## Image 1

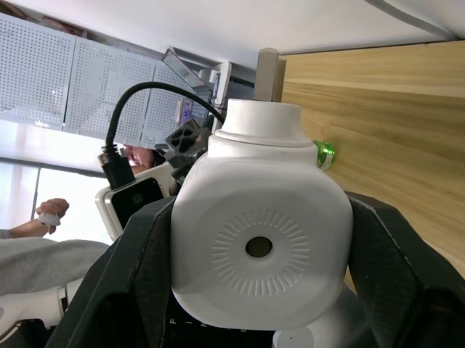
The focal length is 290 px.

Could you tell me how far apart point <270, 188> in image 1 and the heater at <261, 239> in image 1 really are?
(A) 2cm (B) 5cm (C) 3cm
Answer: A
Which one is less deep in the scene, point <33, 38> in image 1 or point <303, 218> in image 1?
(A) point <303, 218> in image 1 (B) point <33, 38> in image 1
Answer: A
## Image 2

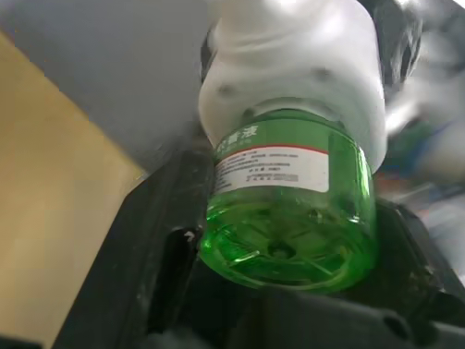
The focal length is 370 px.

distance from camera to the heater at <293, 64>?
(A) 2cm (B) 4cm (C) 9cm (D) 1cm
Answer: C
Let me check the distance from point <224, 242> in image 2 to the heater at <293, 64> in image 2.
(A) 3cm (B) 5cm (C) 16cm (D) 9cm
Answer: B
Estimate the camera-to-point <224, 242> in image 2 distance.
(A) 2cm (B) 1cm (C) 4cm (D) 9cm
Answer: D
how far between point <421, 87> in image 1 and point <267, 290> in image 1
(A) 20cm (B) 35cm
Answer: B
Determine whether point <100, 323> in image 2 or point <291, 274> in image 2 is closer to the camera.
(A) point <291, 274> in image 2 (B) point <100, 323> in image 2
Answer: B
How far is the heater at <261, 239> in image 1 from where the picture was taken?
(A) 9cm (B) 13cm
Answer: A
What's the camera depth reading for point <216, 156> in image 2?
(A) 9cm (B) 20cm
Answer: A
